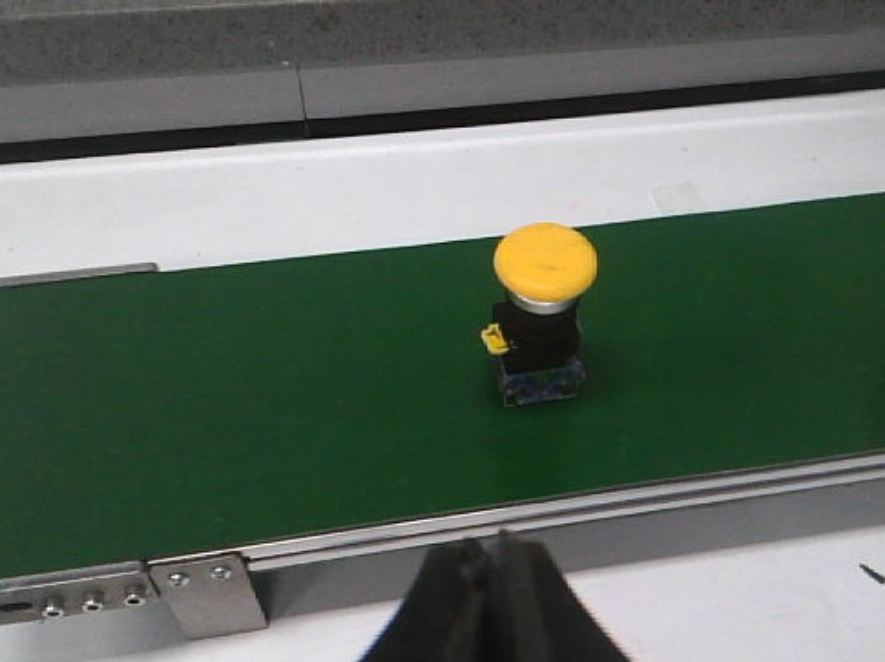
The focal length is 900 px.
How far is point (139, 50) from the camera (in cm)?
51.3
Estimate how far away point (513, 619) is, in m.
0.091
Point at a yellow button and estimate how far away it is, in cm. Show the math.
Location: (546, 263)
Edges: (495, 263), (595, 263)
Size in pixels = 595 - 495 = 100 px
True size ≈ 3.8 cm
Distance from the camera = focal length × true size / size in pixels = 900 × 3.8 / 100 = 34.2 cm
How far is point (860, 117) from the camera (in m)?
0.622
